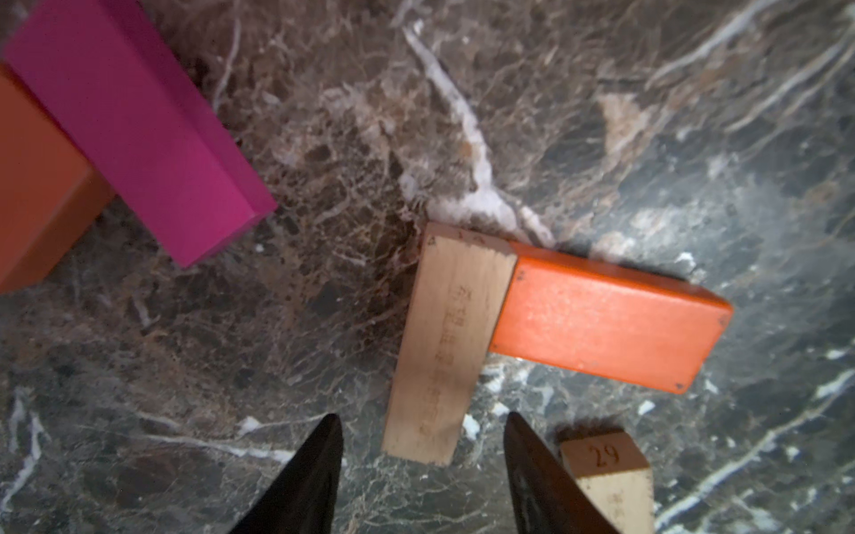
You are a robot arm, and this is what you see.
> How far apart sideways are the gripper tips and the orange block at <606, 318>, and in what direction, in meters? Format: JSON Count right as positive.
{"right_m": 0.052}
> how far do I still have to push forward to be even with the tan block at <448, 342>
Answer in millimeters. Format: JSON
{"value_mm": 7}
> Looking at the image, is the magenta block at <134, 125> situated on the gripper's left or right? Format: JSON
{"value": "left"}
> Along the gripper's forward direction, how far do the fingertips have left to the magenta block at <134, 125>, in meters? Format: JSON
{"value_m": 0.017}
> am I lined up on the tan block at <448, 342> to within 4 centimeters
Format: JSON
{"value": true}
